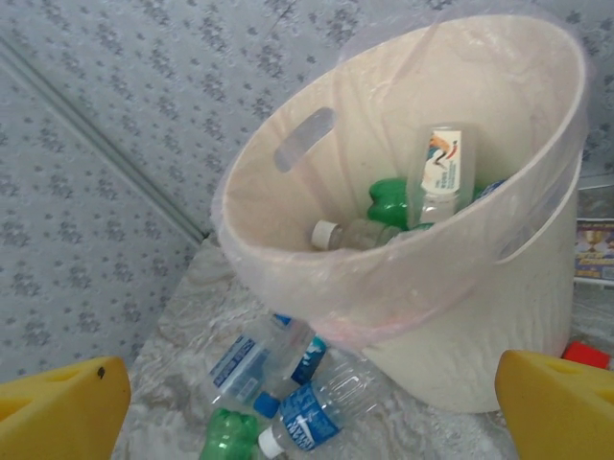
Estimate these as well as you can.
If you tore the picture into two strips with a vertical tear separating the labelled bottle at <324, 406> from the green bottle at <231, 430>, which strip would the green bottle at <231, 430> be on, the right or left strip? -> Left
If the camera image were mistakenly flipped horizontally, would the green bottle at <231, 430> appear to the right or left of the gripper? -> Right
